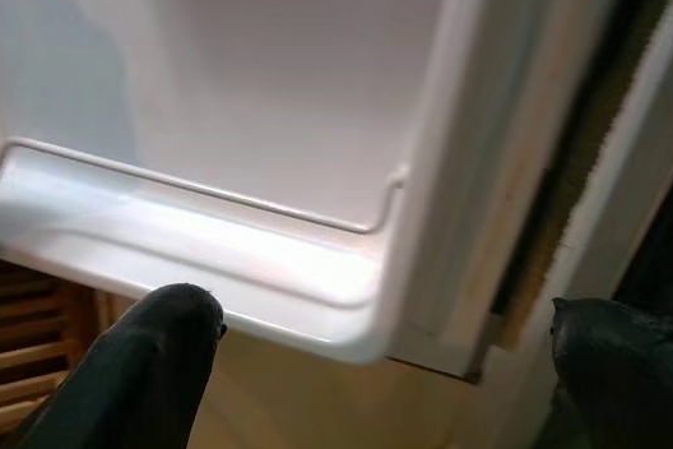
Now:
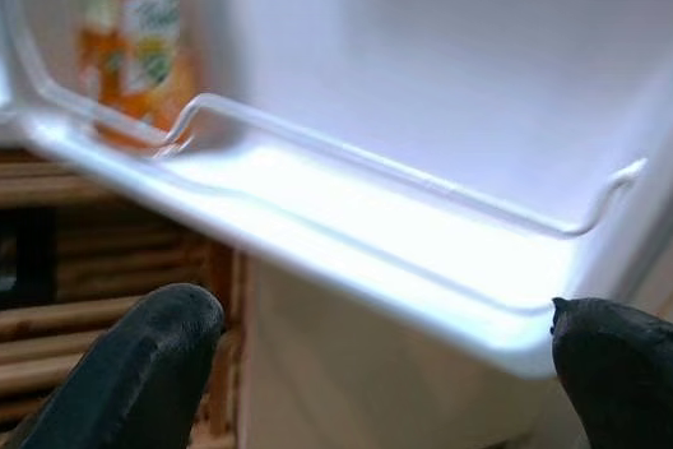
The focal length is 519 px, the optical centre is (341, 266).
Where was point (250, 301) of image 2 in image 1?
hidden
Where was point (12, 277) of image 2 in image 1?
out of view
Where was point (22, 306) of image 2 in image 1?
out of view
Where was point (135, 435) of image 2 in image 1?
on the gripper
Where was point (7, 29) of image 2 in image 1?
out of view
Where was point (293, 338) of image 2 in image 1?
hidden
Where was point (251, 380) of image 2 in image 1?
hidden
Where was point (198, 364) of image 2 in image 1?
on the gripper
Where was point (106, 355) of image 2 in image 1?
on the gripper
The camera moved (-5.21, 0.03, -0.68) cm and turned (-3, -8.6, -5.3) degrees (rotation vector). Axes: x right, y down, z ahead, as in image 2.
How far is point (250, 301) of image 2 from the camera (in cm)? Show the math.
In image 1: hidden, so can't triangulate
Estimated depth ≈ 48.4 cm
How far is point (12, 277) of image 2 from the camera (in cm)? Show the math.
In image 1: out of view, so can't triangulate
Estimated depth ≈ 49.4 cm
